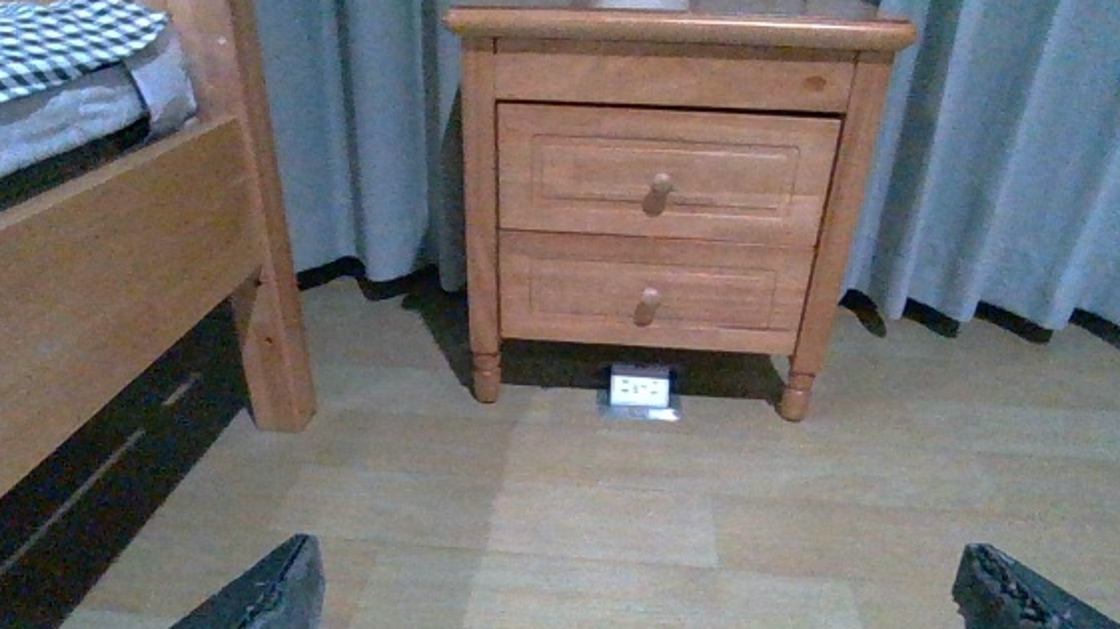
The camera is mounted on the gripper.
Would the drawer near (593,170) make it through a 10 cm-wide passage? no
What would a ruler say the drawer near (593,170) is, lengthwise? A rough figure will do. I'd put the drawer near (593,170) at 36 cm.
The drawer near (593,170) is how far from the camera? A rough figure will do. It's 90 cm away.
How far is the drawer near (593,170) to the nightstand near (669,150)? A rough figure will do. That's roughly 9 cm.
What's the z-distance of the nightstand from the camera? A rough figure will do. It's roughly 88 cm from the lens.
